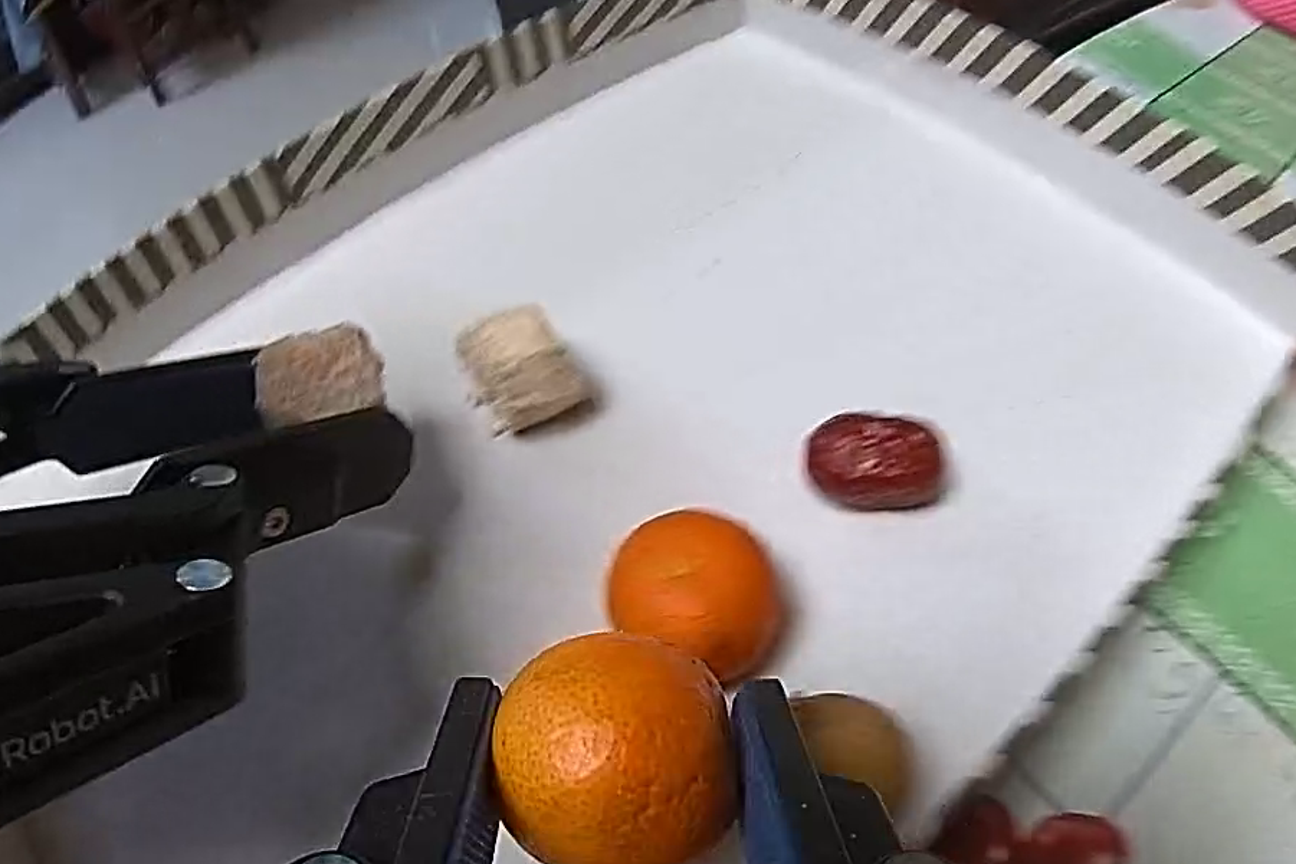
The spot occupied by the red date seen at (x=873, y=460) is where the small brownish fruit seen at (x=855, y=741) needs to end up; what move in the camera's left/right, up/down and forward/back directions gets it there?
Right by 1.4 centimetres, up by 4.5 centimetres, forward by 3.8 centimetres.
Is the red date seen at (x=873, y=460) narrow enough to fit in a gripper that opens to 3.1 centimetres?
Yep.
